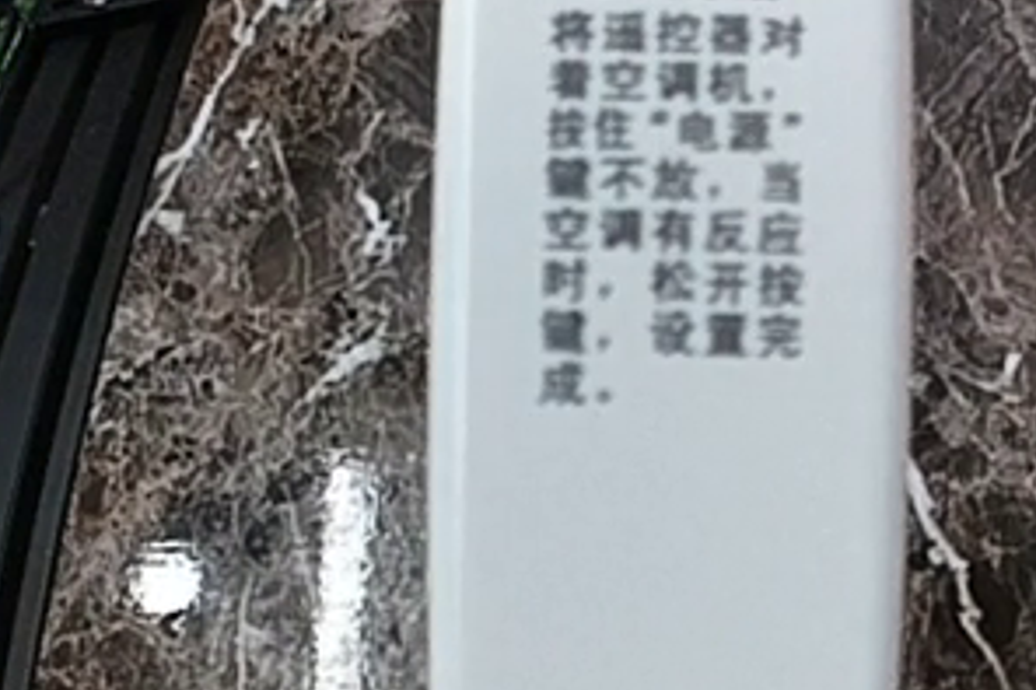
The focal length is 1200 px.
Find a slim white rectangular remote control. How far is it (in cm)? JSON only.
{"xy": [670, 173], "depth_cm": 6.8}
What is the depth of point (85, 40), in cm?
41.3
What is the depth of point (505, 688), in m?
0.069
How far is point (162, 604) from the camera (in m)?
0.290
